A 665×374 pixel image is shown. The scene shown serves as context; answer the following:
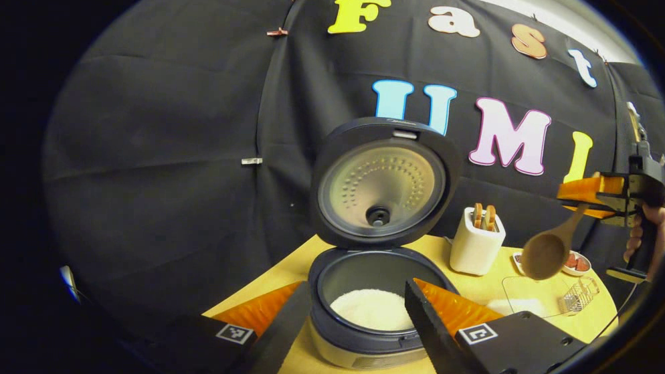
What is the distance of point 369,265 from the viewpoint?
368 millimetres

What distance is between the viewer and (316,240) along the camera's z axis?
70.3 cm

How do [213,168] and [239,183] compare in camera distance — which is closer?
[213,168]

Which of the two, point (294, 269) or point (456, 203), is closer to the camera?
point (294, 269)

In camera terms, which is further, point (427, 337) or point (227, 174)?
point (227, 174)

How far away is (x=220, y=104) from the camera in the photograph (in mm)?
706

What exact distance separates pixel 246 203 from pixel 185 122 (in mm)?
491

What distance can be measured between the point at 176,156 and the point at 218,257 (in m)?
0.505

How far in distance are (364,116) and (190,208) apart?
799 millimetres

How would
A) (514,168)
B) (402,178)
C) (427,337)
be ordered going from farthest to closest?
1. (514,168)
2. (402,178)
3. (427,337)

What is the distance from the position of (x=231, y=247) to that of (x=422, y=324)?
956 millimetres

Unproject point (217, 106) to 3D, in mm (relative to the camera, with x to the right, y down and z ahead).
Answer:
(-460, -353, 697)

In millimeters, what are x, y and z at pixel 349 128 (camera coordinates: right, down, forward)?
(19, -80, 248)

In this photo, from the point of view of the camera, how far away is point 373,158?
291 mm

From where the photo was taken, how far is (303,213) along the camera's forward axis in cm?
100.5

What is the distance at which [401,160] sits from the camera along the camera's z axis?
0.961ft

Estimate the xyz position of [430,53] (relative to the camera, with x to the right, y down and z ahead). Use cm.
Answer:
(38.2, -63.1, 65.2)

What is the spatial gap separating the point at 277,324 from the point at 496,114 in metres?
0.924

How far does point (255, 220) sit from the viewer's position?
975mm

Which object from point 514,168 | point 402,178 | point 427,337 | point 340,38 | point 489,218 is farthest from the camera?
point 340,38

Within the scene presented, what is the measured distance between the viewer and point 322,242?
0.694 metres

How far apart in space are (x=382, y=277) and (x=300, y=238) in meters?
0.714

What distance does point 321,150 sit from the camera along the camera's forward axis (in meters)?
0.267
